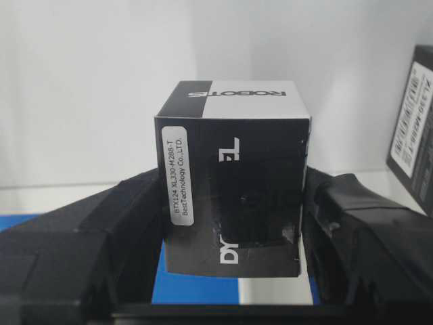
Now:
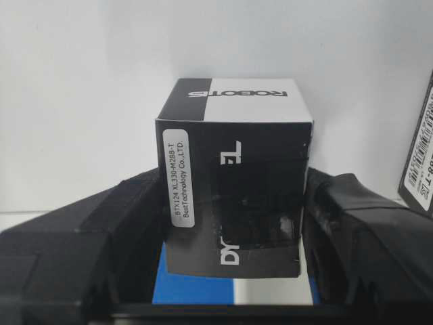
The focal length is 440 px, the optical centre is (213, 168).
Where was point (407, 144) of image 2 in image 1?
[393, 118]
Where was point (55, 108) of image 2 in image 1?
[68, 87]
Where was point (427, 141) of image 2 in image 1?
[410, 113]
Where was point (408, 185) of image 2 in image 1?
[394, 155]
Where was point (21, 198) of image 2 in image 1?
[36, 172]
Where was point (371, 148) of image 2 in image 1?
[359, 122]
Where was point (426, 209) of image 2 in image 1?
[410, 176]
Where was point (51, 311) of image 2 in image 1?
on the gripper
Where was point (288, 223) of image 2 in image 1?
moved
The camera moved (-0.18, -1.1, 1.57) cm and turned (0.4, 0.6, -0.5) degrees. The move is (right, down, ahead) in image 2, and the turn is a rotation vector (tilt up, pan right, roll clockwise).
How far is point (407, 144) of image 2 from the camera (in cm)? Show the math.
In image 1: (393, 118)
Lens distortion: small
Without the rotation = (393, 118) rotated by (-0.4, -0.6, 0.5) degrees = (388, 123)
Parallax in y = 123 - 144 = -21 px
Pixels from centre = 123 - 168 = -45 px
Depth = (focal length · move down - pixels from centre · move ahead) / parallax = (440 · (-1.1) - (-45) · 1.57) / (-21) = (-484 - (-70.65)) / (-21) = -413.35 / (-21) = 19.7 cm
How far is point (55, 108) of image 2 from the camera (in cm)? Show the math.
In image 1: (68, 87)
Lens distortion: small
Without the rotation = (68, 87) rotated by (-0.4, -0.6, 0.5) degrees = (64, 89)
Parallax in y = 89 - 108 = -19 px
Pixels from centre = 89 - 168 = -79 px
Depth = (focal length · move down - pixels from centre · move ahead) / parallax = (440 · (-1.1) - (-79) · 1.57) / (-19) = (-484 - (-124.03)) / (-19) = -359.97 / (-19) = 18.9 cm
